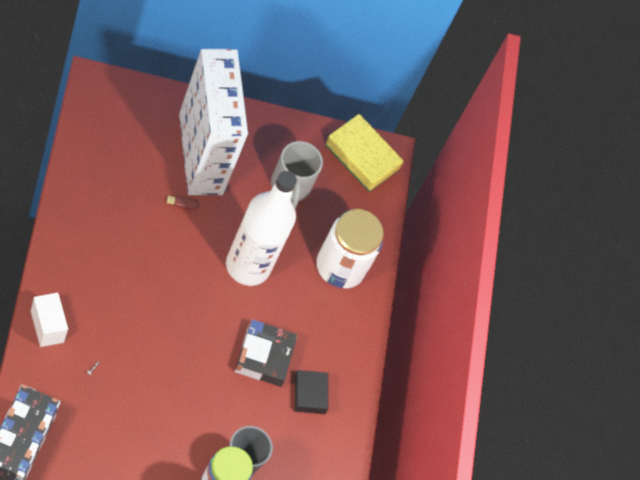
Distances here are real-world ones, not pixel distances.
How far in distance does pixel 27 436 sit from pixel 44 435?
35 mm

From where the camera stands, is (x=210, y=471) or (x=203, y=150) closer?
(x=210, y=471)

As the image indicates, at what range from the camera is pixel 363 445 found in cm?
342.9

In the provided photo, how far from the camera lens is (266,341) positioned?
344.1cm

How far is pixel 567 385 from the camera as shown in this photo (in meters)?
4.638

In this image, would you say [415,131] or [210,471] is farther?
[415,131]

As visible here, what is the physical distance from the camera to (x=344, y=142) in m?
3.635

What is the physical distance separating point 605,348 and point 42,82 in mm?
1365

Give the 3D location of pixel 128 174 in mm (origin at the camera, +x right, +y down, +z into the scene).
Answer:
(-318, -109, 3552)

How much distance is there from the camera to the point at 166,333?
11.281ft

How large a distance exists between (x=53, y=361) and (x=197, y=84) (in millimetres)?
507

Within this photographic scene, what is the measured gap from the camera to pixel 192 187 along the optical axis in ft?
11.602

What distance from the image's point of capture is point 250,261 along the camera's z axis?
3.438m

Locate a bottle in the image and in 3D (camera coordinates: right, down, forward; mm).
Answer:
(263, 232), at (-88, -12, 3347)

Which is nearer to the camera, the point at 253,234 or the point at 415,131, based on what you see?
the point at 253,234

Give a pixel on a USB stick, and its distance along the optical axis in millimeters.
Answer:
(182, 202), 3540 millimeters

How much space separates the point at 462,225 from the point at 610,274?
4.695 feet

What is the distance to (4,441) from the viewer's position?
321.2 centimetres

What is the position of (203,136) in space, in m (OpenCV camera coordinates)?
(-0.187, -0.166, 3.433)
